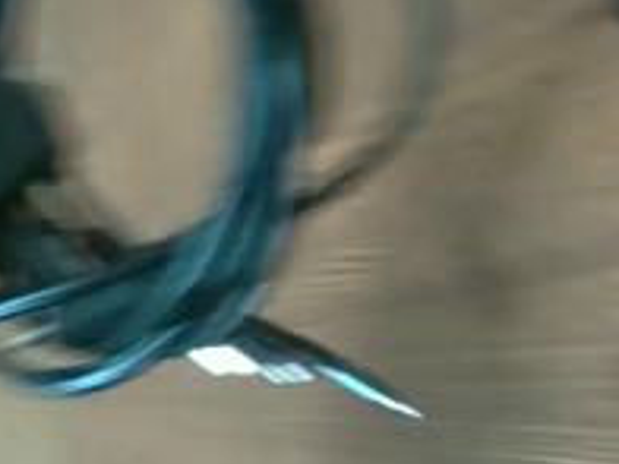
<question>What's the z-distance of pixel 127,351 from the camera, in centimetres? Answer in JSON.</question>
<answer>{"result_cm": 22.7}</answer>
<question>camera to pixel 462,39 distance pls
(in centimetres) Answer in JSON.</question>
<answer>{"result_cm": 36.6}</answer>
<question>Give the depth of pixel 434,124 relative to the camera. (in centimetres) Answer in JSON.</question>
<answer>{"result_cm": 38.0}</answer>
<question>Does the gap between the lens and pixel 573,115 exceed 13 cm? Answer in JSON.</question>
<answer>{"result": true}</answer>
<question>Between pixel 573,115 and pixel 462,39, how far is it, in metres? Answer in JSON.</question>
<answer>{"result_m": 0.068}</answer>
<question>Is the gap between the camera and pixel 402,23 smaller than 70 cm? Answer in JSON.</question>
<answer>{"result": true}</answer>
